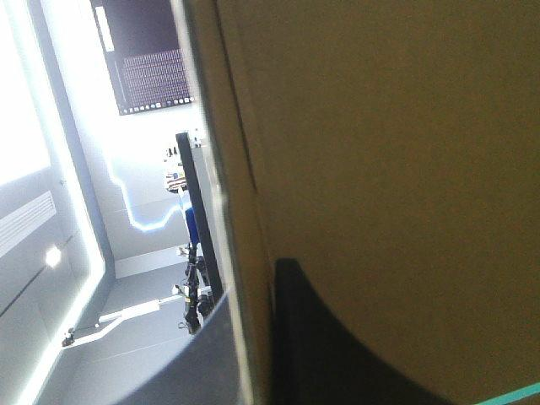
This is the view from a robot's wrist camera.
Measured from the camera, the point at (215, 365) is 0.069 m away.
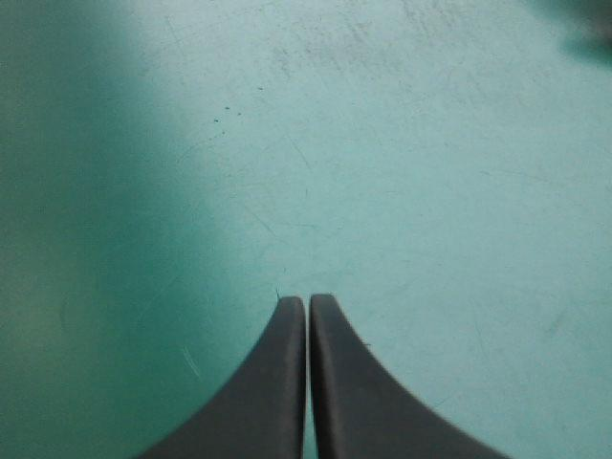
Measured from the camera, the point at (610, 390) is 0.229 m away.
